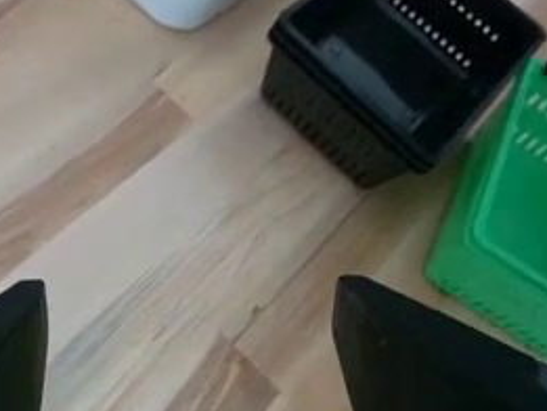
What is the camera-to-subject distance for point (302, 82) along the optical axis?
0.39 metres

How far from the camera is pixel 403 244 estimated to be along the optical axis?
0.42 meters

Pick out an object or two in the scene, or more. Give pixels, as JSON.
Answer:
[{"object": "black mesh basket", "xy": [405, 47]}]

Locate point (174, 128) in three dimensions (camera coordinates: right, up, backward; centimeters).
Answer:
(-5.7, 4.4, -39.0)

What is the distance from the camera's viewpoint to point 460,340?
8.6cm

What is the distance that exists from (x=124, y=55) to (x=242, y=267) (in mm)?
145

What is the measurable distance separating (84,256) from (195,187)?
3.07 inches

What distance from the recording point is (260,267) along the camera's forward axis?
1.227 ft

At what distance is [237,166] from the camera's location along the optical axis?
0.40m

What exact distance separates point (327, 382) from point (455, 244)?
10.0cm

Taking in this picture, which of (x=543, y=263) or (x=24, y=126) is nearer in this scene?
(x=24, y=126)

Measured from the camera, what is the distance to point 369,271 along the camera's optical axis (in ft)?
1.33

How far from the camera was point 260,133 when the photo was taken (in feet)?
1.37

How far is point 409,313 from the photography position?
0.09 m

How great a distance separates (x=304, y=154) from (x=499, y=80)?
0.12 m

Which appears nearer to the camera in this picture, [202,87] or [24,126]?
[24,126]

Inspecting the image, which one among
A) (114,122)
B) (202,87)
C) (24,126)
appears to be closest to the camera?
(24,126)

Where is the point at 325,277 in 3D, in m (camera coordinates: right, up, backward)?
(0.027, -0.040, -0.389)
